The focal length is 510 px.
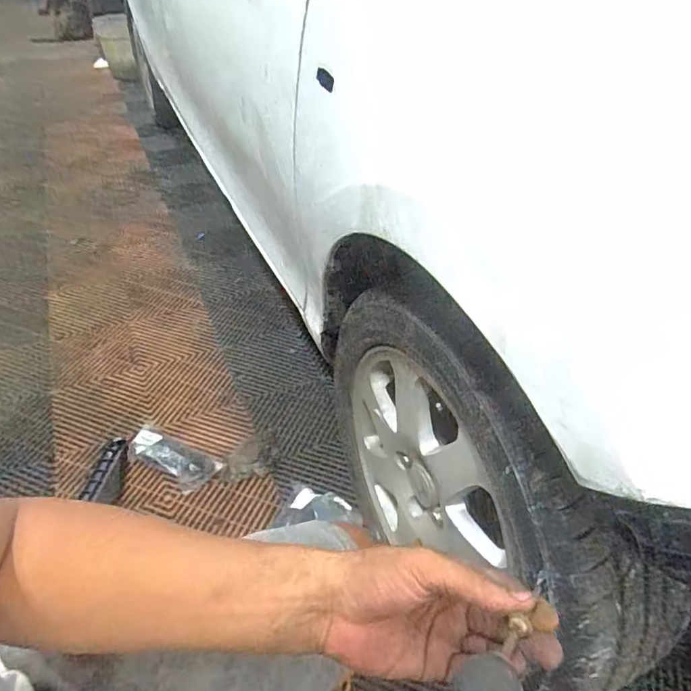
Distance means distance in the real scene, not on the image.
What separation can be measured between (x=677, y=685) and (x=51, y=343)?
1439 mm

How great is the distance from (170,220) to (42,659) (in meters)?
1.595

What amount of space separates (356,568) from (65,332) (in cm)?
126.3

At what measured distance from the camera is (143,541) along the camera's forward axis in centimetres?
34.2

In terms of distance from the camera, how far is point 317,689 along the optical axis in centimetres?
53.4

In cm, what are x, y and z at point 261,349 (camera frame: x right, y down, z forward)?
(-21.5, 1.1, 130.7)

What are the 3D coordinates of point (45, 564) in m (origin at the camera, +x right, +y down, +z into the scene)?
(-0.190, 0.139, 0.324)

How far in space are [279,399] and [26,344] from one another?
25.79 inches

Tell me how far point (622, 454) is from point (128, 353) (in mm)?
1209

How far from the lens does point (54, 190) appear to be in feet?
6.404

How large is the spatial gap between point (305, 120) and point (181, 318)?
0.715 metres

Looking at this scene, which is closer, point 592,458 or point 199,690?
point 592,458

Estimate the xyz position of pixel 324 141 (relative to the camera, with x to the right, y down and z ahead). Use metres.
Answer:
(-0.040, -0.388, 0.978)

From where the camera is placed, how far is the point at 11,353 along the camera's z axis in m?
1.264

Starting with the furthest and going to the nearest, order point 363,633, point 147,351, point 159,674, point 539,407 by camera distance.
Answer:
point 147,351 > point 159,674 > point 539,407 > point 363,633

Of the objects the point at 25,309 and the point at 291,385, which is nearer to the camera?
the point at 291,385

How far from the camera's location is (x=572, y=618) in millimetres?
455

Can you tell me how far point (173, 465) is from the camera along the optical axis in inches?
39.64

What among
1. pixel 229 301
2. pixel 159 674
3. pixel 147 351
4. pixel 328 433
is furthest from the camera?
pixel 229 301

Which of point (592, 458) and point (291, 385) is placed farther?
point (291, 385)

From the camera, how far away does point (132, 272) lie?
1.545m

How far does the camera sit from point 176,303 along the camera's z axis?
1.439 metres

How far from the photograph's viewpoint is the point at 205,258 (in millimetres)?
1579
